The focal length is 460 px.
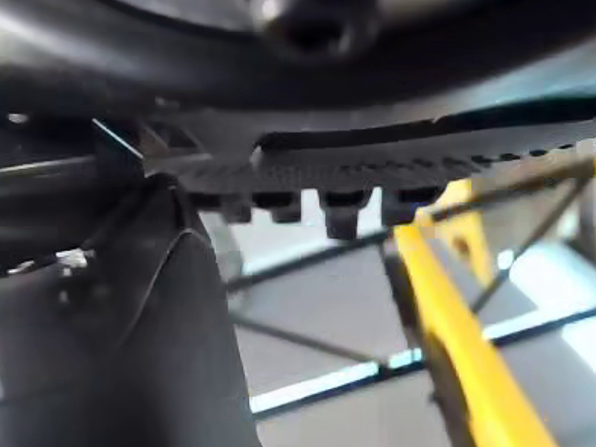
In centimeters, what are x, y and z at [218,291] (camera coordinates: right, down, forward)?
(-1.5, 1.3, 8.5)

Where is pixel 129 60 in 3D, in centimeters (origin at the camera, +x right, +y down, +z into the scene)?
(-1.8, -1.8, 5.0)

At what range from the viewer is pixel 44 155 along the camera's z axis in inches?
2.36

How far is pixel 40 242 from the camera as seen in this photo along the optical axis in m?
0.057

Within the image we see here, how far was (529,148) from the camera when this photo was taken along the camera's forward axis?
3.24 inches

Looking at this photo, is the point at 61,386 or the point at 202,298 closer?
the point at 61,386

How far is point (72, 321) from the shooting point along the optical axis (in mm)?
50

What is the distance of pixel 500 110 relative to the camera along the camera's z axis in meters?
0.072

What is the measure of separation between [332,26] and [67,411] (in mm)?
53

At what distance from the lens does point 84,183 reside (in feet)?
0.198

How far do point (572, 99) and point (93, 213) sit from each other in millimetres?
70

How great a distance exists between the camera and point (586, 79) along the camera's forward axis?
2.64 inches

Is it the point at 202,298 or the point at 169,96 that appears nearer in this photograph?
the point at 169,96

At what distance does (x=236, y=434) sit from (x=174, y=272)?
36 mm

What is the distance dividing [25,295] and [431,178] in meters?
0.068

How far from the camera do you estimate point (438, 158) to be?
0.262 feet

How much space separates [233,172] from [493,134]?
41mm

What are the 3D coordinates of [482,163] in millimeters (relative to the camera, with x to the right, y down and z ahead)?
(33, -11, 87)

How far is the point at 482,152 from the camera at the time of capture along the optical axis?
0.082 meters

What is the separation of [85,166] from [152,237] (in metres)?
0.013
